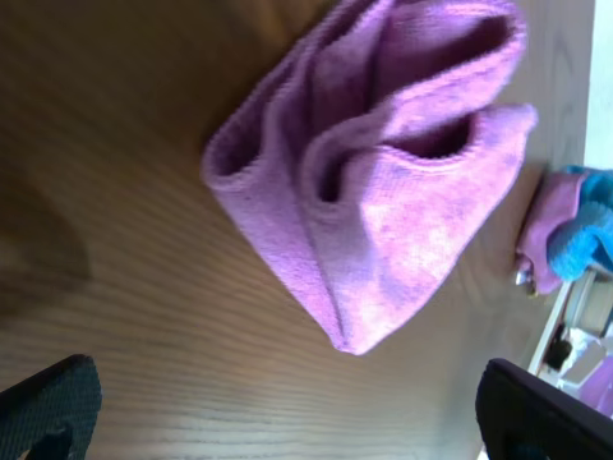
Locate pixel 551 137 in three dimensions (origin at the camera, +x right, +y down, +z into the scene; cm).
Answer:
(27.9, -10.6, 48.8)

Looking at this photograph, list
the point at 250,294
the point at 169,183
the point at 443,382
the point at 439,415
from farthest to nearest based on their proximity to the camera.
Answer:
the point at 439,415 > the point at 443,382 > the point at 250,294 > the point at 169,183

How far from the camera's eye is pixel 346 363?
0.25 metres

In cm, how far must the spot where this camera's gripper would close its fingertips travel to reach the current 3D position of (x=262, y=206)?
5.1

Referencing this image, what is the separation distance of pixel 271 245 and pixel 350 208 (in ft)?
0.10

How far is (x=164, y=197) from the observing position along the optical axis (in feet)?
0.40

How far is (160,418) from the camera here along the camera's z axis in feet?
0.49

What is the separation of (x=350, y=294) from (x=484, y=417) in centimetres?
7.6

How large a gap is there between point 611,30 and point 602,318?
0.98 m

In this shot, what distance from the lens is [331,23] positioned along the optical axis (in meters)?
0.14

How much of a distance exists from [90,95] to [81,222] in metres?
0.03

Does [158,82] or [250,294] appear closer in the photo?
[158,82]

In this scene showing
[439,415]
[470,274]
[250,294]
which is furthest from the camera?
[439,415]

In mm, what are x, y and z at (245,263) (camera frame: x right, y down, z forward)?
(-24, 13, 159)

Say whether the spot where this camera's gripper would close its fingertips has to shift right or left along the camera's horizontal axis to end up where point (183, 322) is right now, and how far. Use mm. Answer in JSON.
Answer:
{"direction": "left", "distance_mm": 37}

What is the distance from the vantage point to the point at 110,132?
0.10 metres

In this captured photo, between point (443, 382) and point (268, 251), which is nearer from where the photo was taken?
point (268, 251)

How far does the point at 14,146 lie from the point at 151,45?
42mm

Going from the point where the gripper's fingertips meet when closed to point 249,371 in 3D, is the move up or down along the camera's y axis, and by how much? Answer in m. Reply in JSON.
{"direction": "down", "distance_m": 0.029}

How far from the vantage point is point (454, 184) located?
170 millimetres

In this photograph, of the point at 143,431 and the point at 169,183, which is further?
the point at 143,431

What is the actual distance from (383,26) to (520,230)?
0.45 meters

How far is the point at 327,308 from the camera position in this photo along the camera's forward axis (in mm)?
177

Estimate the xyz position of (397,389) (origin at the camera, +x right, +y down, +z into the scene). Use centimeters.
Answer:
(7.4, 13.1, 34.4)

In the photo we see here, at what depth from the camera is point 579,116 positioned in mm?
586

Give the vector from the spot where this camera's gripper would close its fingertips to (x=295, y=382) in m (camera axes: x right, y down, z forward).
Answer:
(0.000, 0.045, 0.120)

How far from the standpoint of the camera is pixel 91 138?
0.10m
